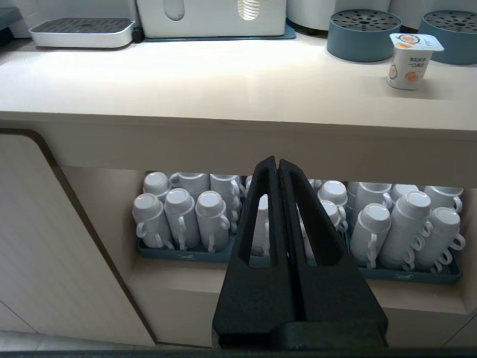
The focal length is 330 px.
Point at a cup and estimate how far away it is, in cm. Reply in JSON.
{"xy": [408, 62], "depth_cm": 44.3}
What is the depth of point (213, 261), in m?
0.823
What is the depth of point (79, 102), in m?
0.456
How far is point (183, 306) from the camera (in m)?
0.841
